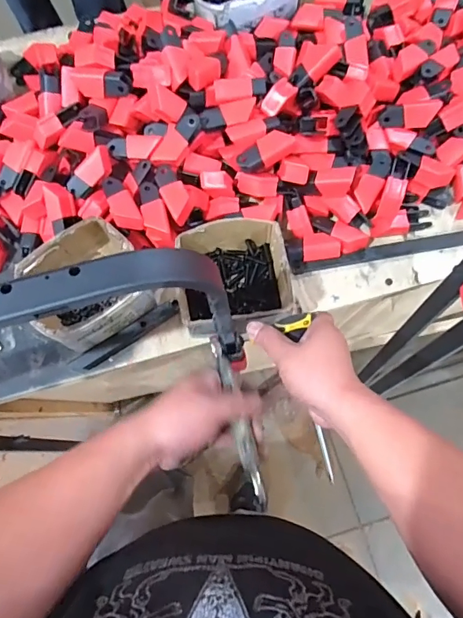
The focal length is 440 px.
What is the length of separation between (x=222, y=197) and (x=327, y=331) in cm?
29.2

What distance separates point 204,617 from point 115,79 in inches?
25.49

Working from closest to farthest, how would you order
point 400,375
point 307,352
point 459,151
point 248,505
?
point 307,352, point 459,151, point 400,375, point 248,505

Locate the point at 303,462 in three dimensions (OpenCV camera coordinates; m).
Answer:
(0.218, 0.465, 1.321)

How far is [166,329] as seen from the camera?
643 mm

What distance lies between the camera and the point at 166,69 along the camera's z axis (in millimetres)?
630

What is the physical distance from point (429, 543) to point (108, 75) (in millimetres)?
674

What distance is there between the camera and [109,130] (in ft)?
2.112

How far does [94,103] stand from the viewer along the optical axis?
642mm

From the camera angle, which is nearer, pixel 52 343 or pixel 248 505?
pixel 52 343

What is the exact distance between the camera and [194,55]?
0.638 m

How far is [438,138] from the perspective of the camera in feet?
2.279

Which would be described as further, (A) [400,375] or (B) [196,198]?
(A) [400,375]

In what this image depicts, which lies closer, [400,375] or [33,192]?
[33,192]

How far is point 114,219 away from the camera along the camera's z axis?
609 millimetres

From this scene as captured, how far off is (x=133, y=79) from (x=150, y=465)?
1.747 feet

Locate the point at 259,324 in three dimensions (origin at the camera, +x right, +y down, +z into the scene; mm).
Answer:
(31, 18, 488)

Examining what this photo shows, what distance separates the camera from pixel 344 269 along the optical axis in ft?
2.180

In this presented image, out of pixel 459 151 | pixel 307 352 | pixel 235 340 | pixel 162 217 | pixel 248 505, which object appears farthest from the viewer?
pixel 248 505

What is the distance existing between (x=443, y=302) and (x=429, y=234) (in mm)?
115

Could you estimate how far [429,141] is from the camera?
26.54 inches

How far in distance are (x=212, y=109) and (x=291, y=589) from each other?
0.590 meters

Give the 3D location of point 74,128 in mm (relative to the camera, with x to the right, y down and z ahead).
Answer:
(-229, -262, 635)
